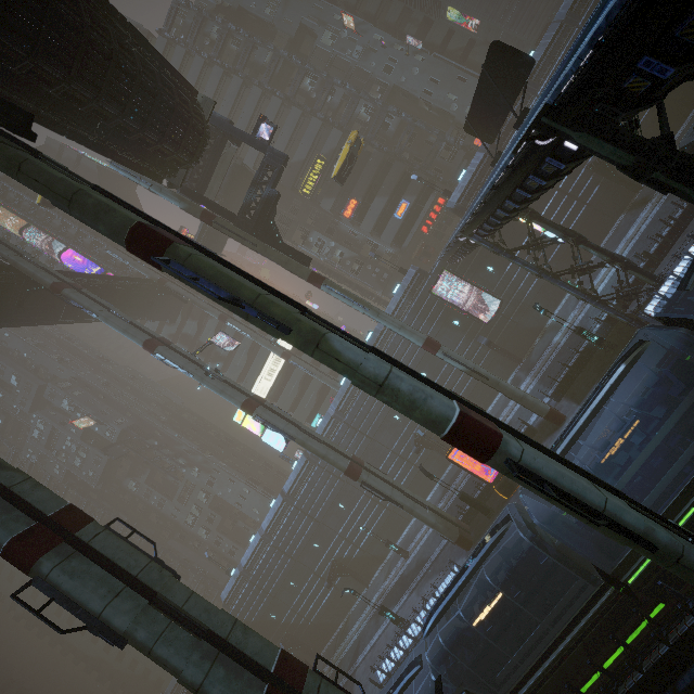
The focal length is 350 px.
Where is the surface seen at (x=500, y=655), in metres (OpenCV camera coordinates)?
(6.37, 12.82, 14.41)

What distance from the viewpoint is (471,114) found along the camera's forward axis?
19797 millimetres

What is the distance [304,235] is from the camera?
47531mm

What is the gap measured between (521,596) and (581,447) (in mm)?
10623

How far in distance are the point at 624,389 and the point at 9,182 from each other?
83.9 meters

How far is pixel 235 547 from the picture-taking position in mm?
59000

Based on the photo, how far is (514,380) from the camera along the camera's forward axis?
109 feet

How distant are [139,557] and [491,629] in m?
13.1

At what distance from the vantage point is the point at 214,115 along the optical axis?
2483 centimetres

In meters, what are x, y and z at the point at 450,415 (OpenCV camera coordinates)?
(2.32, 1.55, 7.79)

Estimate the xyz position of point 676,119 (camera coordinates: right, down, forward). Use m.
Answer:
(28.23, -19.49, 29.77)

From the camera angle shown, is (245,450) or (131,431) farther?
(245,450)

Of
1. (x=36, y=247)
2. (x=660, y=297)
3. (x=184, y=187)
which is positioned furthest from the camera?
(x=36, y=247)

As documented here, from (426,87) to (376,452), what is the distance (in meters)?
45.4

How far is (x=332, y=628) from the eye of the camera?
137ft

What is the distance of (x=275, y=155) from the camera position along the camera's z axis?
24.4m

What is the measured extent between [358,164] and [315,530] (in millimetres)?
44839

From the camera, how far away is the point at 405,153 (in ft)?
148

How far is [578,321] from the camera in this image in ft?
91.0

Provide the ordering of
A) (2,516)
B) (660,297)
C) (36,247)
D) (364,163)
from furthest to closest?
(36,247) → (364,163) → (660,297) → (2,516)

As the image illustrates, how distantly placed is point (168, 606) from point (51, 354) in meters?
69.8

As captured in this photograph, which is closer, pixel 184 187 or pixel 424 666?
pixel 424 666

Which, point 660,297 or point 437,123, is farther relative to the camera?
point 437,123
